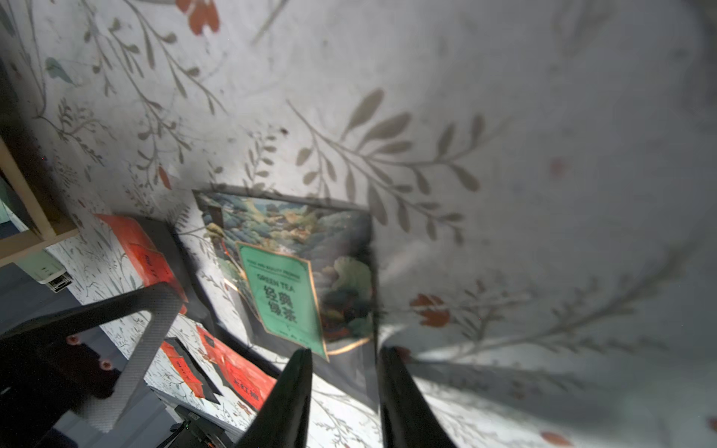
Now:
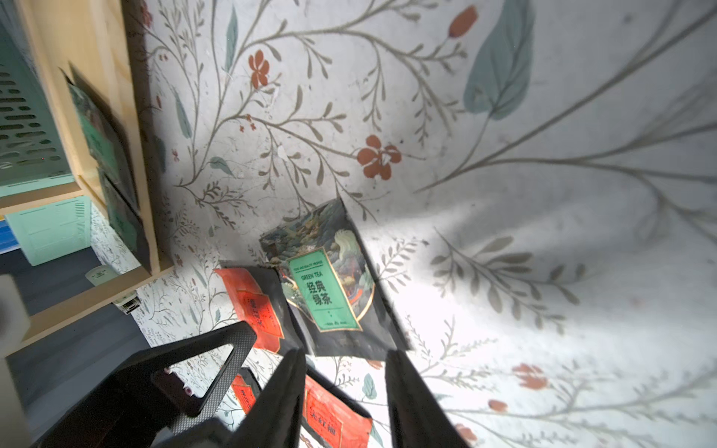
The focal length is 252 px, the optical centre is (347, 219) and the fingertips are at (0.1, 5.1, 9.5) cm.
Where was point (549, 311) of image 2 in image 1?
[442, 209]
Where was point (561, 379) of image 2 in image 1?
[466, 309]
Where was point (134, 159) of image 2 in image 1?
out of view
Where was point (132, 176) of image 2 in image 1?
out of view
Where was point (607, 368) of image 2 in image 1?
[520, 285]
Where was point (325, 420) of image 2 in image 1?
[246, 386]
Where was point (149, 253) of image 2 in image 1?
[29, 212]
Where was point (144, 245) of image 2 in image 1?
[20, 203]
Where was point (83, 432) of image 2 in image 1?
out of view
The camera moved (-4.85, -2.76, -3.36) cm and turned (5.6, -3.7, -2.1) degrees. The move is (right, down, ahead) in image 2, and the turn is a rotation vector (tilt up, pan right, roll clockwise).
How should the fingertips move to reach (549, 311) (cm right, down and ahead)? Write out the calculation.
Same point in image 1: (442, 209)
Lens distortion: small
Without the rotation = (442, 209) rotated by (-5.6, 3.7, 2.1) degrees = (461, 238)
Disparity in x = 461 − 549 = -88 px
Pixels from centre = 461 − 347 = 114 px
Depth = (focal length × move right − pixels from centre × move ahead) ÷ disparity = (252 × (-4.85) − 114 × (-3.36)) ÷ (-88) = (-1222.2 − (-383.04)) ÷ (-88) = -839.16 ÷ (-88) = 9.5 cm
Right of the camera ≈ 7.6 cm
Down from the camera ≈ 3.2 cm
From the fingertips = (right, down, depth) − fingertips = (7.6, 3.2, 9.5) − (0.1, 5.1, 9.5) = (7.5, -1.9, 0.0) cm
Would closing now pinch that exact spot? no
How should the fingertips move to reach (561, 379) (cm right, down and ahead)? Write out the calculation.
Same point in image 1: (466, 309)
Lens distortion: small
Without the rotation = (466, 309) rotated by (-5.6, 3.7, 2.1) degrees = (488, 347)
Disparity in x = 488 − 561 = -73 px
Pixels from centre = 488 − 347 = 141 px
Depth = (focal length × move right − pixels from centre × move ahead) ÷ disparity = (252 × (-4.85) − 141 × (-3.36)) ÷ (-73) = (-1222.2 − (-473.76)) ÷ (-73) = -748.44 ÷ (-73) = 10.3 cm
Right of the camera ≈ 8.8 cm
Down from the camera ≈ 6.2 cm
From the fingertips = (right, down, depth) − fingertips = (8.8, 6.2, 10.3) − (0.1, 5.1, 9.5) = (8.7, 1.1, 0.8) cm
Would closing now pinch that exact spot? no
